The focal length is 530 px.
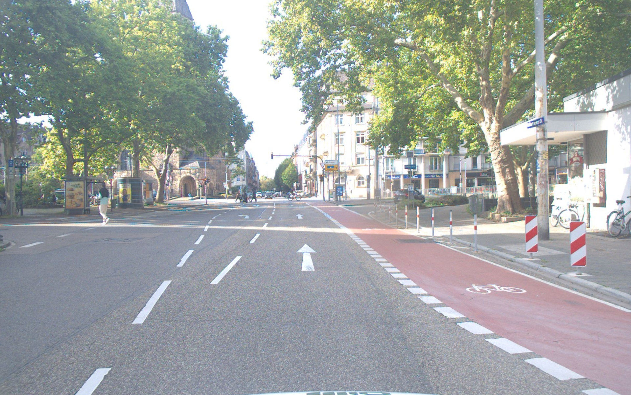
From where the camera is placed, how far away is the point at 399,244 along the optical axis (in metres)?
15.0

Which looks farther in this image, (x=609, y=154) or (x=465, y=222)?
(x=465, y=222)

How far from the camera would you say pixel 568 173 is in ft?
74.0

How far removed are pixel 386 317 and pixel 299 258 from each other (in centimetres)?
554

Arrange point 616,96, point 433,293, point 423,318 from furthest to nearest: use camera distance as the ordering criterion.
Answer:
point 616,96, point 433,293, point 423,318

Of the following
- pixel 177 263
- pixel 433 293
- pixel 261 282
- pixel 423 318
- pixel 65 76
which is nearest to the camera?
pixel 423 318

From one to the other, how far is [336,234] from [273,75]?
1130cm

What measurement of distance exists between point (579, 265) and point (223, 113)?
150 feet

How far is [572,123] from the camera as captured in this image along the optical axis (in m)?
16.2

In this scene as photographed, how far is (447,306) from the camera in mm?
6925

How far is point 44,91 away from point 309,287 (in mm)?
26342

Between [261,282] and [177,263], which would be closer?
[261,282]

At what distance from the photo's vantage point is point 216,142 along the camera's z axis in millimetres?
60133

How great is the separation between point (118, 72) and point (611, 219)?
34.2 metres

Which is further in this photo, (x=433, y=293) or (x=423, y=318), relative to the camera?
(x=433, y=293)

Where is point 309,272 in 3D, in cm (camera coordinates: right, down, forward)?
(-20, 137, 981)

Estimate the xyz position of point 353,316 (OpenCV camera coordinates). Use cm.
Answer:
(40, 141, 644)

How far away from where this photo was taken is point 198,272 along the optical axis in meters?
9.76

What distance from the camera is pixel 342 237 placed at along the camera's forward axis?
16869mm

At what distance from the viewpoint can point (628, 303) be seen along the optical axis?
7.33 m

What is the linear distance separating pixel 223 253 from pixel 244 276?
11.2 feet

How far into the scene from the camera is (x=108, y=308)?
21.7 ft

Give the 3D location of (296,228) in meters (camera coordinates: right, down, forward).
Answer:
(-0.93, 1.28, 20.81)
